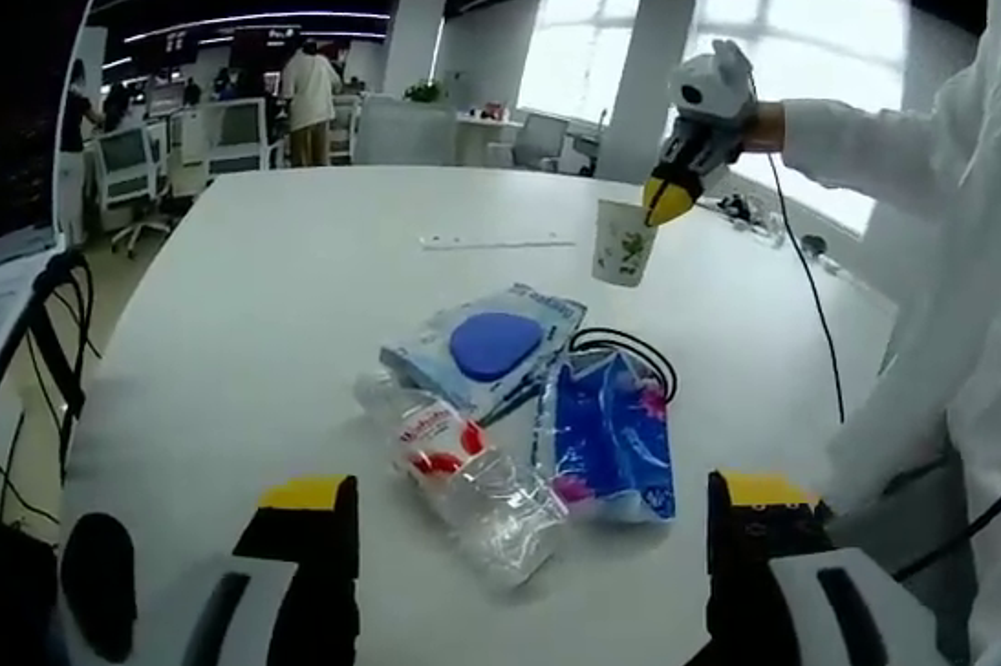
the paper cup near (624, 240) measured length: 8.0 cm
